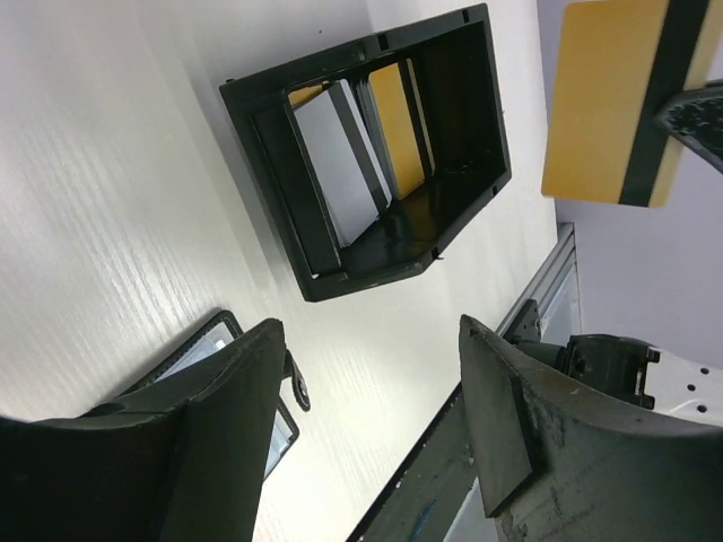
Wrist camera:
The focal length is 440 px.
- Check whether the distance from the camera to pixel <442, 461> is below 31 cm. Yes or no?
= No.
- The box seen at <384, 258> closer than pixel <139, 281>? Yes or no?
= No.
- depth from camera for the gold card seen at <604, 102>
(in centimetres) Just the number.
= 18.1
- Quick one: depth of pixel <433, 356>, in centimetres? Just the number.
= 41.4
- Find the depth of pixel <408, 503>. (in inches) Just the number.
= 15.5
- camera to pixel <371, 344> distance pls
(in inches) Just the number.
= 13.3
